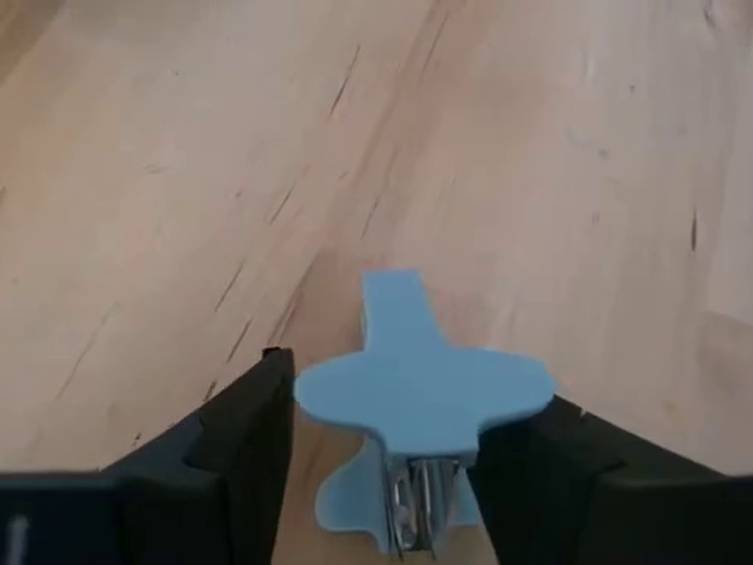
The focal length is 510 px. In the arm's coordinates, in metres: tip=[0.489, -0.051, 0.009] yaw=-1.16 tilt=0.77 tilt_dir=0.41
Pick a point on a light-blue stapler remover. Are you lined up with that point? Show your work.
Light-blue stapler remover: at (419, 400)
Where the gripper would land if lowered straight down: (375, 376)
Offset right in the image ≈ 0.003 m
Offset up in the image ≈ -0.013 m
Image right, in the arm's axes = (cos(yaw), sin(yaw)) = (cos(-1.16), sin(-1.16)) = (0.399, -0.917)
Image up, in the arm's axes = (-sin(yaw), cos(yaw)) = (0.917, 0.399)
Move = offset right * image right + offset up * image up = 0.003 * (0.399, -0.917) + (-0.013) * (0.917, 0.399) = (-0.011, -0.008) m
New position = tip + move = (0.489, -0.051) + (-0.011, -0.008) = (0.478, -0.059) m
Length of the move = sqrt((-0.011)^2 + (-0.008)^2) = 0.014 m
Lined up (within 0.02 m)? 0.014 < 0.02, so yes
